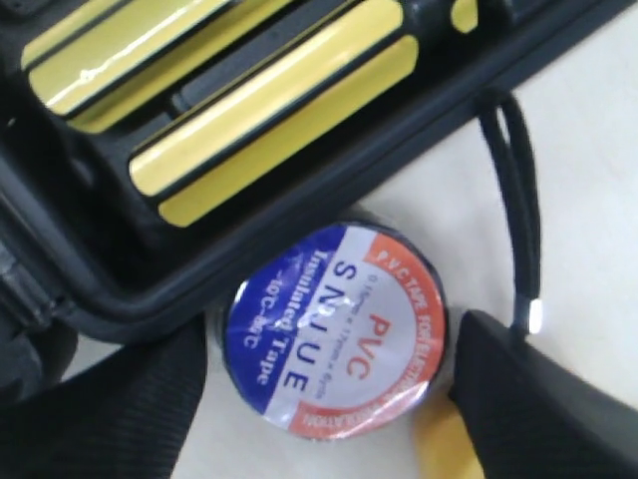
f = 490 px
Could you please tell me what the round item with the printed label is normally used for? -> Insulating electrical wires
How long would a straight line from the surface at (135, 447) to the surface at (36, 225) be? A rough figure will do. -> Around 43 mm, point to point.
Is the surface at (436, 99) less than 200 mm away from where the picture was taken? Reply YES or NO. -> YES.
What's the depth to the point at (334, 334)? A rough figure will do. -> The depth is 111 mm.
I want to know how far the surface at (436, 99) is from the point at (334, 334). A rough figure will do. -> Looks like 55 mm.
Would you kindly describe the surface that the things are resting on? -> They are resting on a plain, pale surface.
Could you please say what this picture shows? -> It shows a close-up of a roll of PVC insulating tape with a red, white and blue label, next to a black object with yellow strips, with dark gripper-like shapes at the lower edges.
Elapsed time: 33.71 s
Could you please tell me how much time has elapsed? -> The elapsed time is 33.71 seconds.
